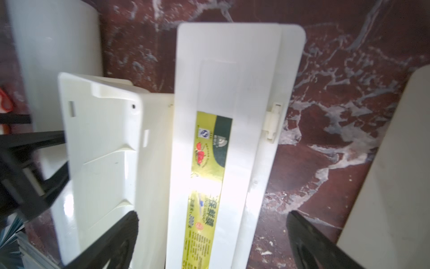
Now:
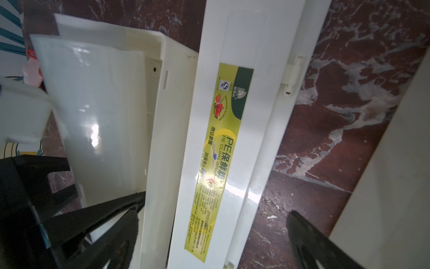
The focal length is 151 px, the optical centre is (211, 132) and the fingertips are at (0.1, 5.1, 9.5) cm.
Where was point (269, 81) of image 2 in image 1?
[249, 131]
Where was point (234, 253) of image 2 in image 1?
out of view
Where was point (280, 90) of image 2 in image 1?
[261, 137]
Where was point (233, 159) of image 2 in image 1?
[220, 205]
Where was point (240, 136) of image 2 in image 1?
[225, 183]
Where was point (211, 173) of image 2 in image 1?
[200, 220]
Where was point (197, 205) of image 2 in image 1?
[188, 252]
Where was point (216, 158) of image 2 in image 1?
[203, 205]
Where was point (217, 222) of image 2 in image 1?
[210, 266]
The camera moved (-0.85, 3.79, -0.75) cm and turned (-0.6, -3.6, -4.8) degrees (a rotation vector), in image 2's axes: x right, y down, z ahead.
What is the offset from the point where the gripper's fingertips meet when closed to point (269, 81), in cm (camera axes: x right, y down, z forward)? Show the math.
Same point in image 1: (249, 131)
Lens distortion: small
With the camera's turn undone = (249, 131) rotated by (0.6, 3.6, 4.8) degrees = (259, 133)
Parallax in y = 133 - 81 = 52 px
Pixels from centre = 133 - 132 = 1 px
Depth = (focal length * move down - pixels from centre * move ahead) / parallax = (151 * 3.79 - 1 * (-0.75)) / 52 = (572.29 - (-0.75)) / 52 = 573.04 / 52 = 11.0 cm
Right of the camera ≈ 4.2 cm
Down from the camera ≈ -3.4 cm
From the fingertips = (right, down, depth) - fingertips = (4.2, -3.4, 11.0) - (0.1, 5.1, 9.5) = (4.1, -8.5, 1.5) cm
Between the fingers? no
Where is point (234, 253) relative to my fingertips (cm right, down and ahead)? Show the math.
Same point in image 1: out of view, so can't triangulate
Estimated depth ≈ 17.2 cm
Right of the camera ≈ 2.6 cm
Down from the camera ≈ 12.9 cm
From the fingertips = (right, down, depth) - fingertips = (2.6, 12.9, 17.2) - (0.1, 5.1, 9.5) = (2.5, 7.8, 7.7) cm
Between the fingers? no
